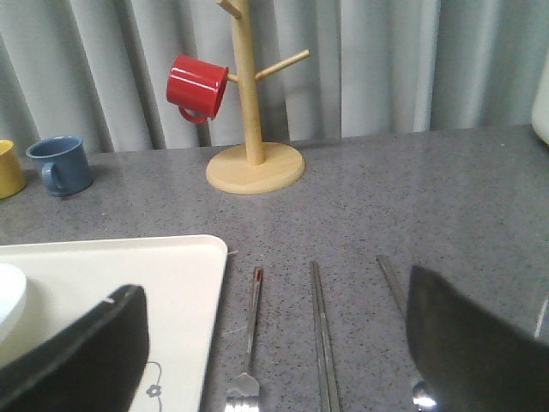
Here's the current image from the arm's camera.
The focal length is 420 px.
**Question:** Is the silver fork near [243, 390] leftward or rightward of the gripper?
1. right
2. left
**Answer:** 2

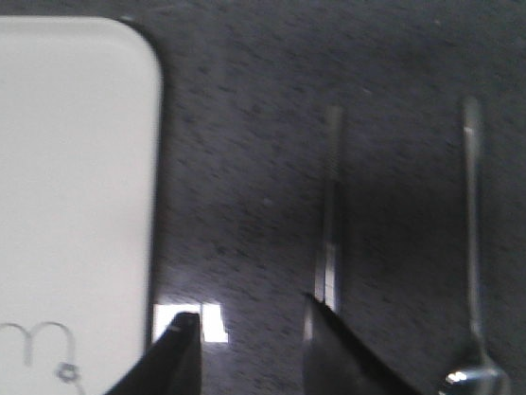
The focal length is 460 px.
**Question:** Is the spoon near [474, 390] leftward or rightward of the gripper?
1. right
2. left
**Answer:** 1

